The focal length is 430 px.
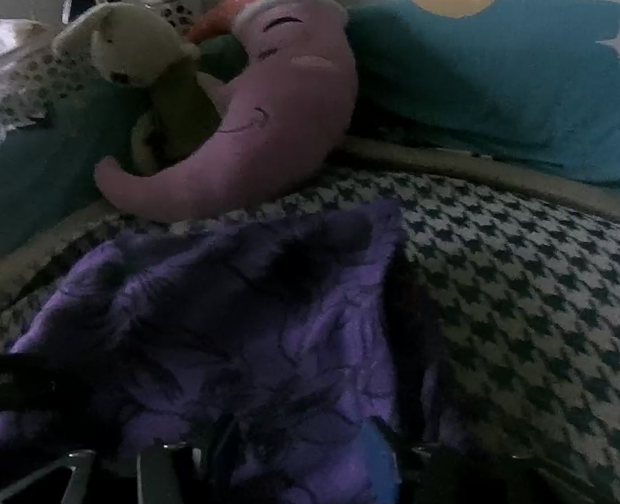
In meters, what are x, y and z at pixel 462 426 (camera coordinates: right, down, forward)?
(0.062, 0.068, 0.155)

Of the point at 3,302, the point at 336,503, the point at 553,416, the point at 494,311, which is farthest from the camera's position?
the point at 3,302

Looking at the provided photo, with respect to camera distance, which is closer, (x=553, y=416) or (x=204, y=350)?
(x=553, y=416)

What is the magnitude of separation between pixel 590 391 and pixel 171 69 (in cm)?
50.2

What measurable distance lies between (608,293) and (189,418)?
0.814ft

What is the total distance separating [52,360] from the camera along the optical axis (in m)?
0.20

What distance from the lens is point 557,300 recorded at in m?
0.23

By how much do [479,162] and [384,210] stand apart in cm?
16.4

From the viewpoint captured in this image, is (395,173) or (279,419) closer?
(279,419)

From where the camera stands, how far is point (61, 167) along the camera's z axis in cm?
44.7

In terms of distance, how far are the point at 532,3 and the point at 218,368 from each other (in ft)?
1.34

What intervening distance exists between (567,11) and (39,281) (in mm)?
564

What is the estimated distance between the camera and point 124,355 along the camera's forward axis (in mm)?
212

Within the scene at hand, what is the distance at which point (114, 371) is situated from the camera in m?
0.21

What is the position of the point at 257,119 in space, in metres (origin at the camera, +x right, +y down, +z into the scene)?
(-0.044, -0.117, 0.366)

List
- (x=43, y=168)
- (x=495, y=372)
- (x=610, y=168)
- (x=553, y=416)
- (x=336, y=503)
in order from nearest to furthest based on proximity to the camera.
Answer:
(x=336, y=503)
(x=553, y=416)
(x=495, y=372)
(x=610, y=168)
(x=43, y=168)

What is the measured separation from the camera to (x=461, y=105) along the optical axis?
395mm

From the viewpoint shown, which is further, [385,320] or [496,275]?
[496,275]

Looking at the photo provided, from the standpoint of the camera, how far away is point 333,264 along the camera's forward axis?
0.24 meters

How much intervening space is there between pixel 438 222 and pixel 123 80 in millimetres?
378

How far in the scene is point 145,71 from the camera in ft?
1.45

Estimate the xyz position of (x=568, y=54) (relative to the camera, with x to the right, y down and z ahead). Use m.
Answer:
(0.222, -0.183, 0.300)

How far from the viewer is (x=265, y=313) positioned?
227 mm
